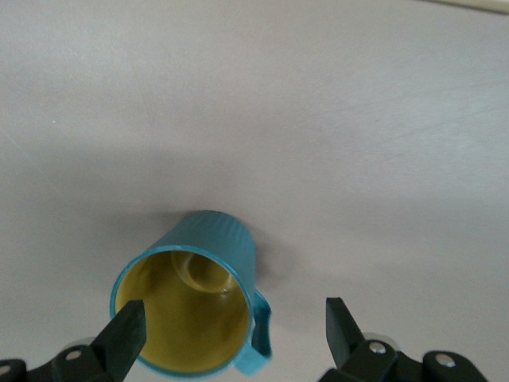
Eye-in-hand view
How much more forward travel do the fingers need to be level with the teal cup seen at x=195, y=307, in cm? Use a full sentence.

The teal cup seen at x=195, y=307 lies ahead of the gripper tips, along the gripper axis, by 7.1 cm.

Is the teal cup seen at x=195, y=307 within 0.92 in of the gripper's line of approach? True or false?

false

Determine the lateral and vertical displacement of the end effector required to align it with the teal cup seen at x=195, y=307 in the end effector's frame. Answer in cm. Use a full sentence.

Aligning the claw with the teal cup seen at x=195, y=307 in the gripper frame takes 3.6 cm left and 3.8 cm down.

